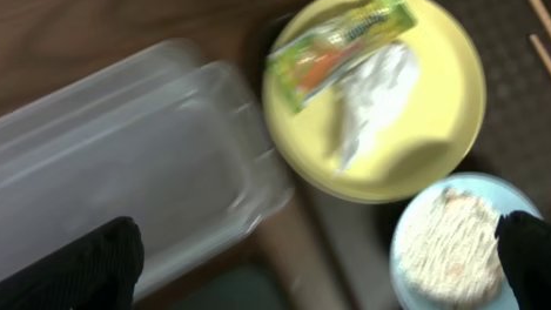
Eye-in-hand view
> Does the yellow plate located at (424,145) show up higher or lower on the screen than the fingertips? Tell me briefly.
The yellow plate located at (424,145) is higher in the picture.
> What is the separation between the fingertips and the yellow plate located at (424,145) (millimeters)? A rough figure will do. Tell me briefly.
roughly 258mm
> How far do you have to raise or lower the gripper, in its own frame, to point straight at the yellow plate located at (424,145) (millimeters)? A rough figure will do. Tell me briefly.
Move 111mm down.
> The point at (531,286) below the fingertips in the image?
Yes.
